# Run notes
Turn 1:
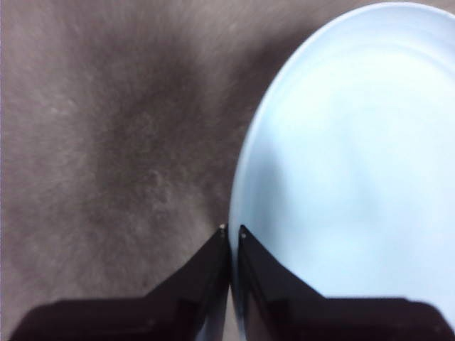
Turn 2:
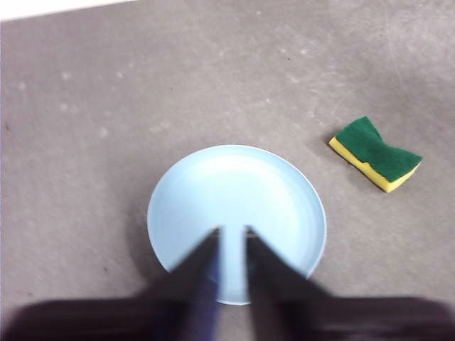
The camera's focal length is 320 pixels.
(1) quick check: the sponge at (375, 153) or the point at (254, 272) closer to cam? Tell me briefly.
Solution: The point at (254, 272) is nearer.
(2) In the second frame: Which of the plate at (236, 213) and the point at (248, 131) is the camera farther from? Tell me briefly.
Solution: The point at (248, 131) is farther.
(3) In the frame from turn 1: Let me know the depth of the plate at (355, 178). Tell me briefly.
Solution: Around 172 mm.
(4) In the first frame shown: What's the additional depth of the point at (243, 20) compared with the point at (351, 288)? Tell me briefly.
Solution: Around 32 mm, I think.
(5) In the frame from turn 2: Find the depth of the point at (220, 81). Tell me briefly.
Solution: I'd say 542 mm.
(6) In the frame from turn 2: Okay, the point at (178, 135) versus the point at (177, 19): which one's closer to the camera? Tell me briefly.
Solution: The point at (178, 135) is the nearer one.
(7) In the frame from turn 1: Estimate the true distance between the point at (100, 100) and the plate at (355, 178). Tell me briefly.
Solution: Best guess: 149 mm.
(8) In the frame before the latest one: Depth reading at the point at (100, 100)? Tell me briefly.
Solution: That's 185 mm.
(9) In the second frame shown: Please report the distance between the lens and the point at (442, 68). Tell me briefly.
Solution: Maybe 613 mm.
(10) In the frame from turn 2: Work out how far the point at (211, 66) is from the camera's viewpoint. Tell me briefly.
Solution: It's about 564 mm away.
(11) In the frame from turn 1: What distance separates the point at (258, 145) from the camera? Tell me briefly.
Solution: 147 mm from the camera.
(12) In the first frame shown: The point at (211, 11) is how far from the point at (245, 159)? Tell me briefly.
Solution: roughly 116 mm
